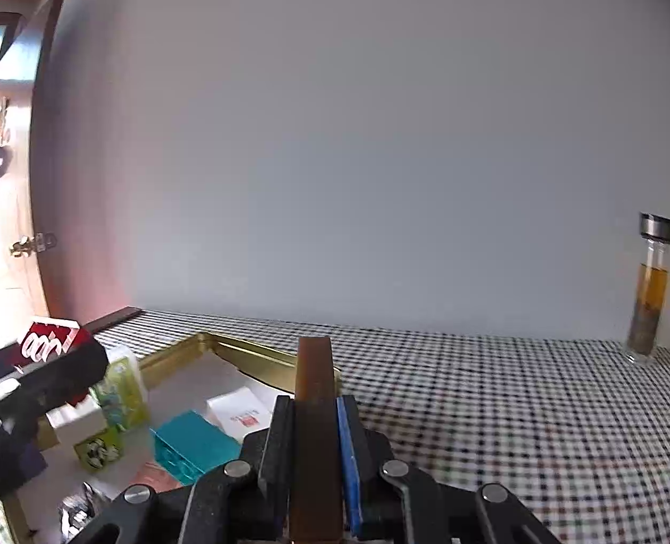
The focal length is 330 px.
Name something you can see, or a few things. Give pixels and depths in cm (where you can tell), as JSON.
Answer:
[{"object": "white card", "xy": [241, 414], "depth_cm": 23.6}, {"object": "glass bottle", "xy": [649, 288]}, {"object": "green-white carton", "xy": [121, 388], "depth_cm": 22.9}, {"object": "slim brown bar", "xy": [316, 433], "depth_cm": 10.0}, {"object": "gold tin", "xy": [254, 351], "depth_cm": 32.9}]

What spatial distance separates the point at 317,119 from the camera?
476 mm

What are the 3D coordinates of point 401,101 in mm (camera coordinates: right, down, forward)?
(101, -256, 432)

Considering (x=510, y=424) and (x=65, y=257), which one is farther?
(x=65, y=257)

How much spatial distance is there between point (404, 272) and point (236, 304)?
31.5 cm

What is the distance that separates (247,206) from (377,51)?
13.38 inches

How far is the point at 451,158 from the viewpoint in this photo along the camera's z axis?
16.88 inches

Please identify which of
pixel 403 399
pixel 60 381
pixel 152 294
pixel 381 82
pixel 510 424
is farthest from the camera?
pixel 152 294

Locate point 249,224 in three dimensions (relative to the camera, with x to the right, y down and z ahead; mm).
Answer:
(-145, -84, 550)

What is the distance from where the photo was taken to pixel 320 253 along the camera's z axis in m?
0.521

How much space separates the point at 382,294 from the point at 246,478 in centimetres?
44.5

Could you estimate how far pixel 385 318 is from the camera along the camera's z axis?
50.6 centimetres

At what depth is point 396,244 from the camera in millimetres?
480

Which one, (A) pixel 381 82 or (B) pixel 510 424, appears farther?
(A) pixel 381 82

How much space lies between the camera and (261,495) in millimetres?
64

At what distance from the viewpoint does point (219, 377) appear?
0.331m

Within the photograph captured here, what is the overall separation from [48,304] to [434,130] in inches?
41.43

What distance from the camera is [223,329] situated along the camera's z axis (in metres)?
0.519
